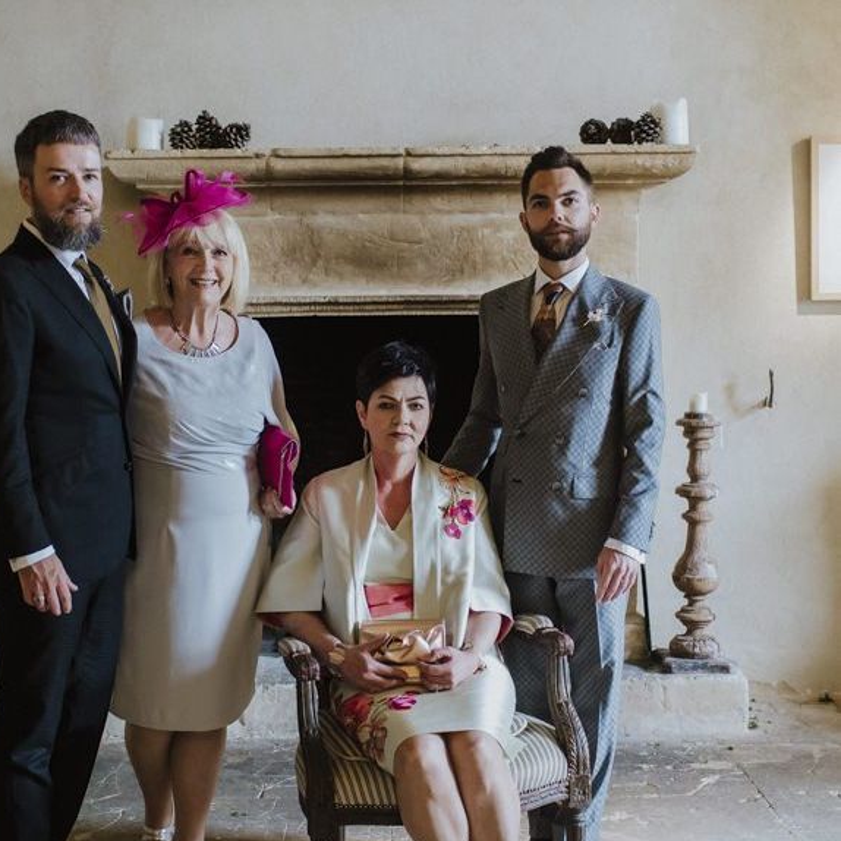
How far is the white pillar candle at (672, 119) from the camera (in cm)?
342.4
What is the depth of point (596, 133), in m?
3.445
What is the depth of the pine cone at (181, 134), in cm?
349.0
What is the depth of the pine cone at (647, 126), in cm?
343.4
